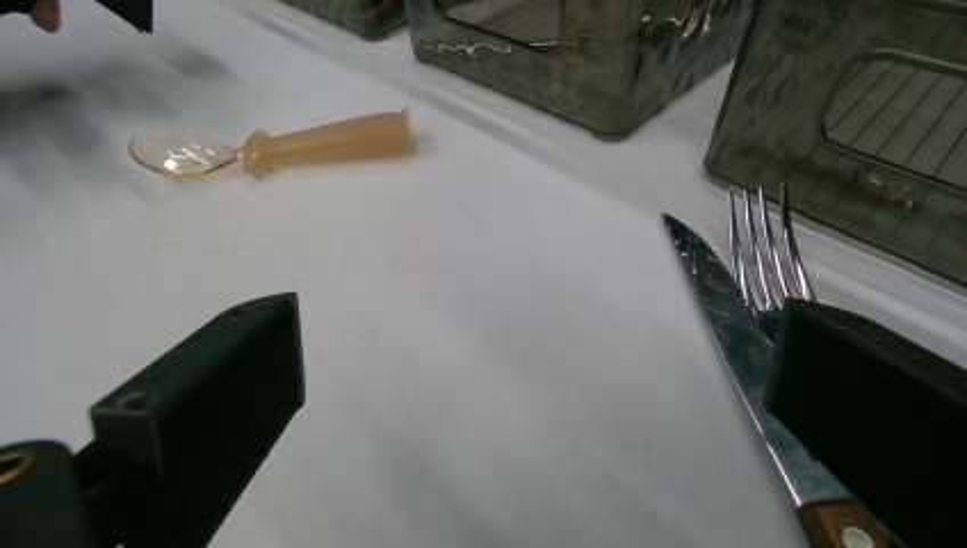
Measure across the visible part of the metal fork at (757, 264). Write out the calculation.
Actual size ≈ 2.4 cm
Edges: (732, 271), (798, 253)
Apparent size = √((798 − 732)² + (271 − 253)²) = 68 px
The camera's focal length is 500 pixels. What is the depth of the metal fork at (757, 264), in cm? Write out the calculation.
Depth = focal length × actual size ÷ apparent size = 500 × 2.4 ÷ 68 = 17.6 cm
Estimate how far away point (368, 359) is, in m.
0.159
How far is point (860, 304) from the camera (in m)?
0.159
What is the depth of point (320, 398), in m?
0.151
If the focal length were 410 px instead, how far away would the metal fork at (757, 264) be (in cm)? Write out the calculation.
Depth = focal length × actual size ÷ apparent size = 410 × 2.4 ÷ 68 = 14.5 cm
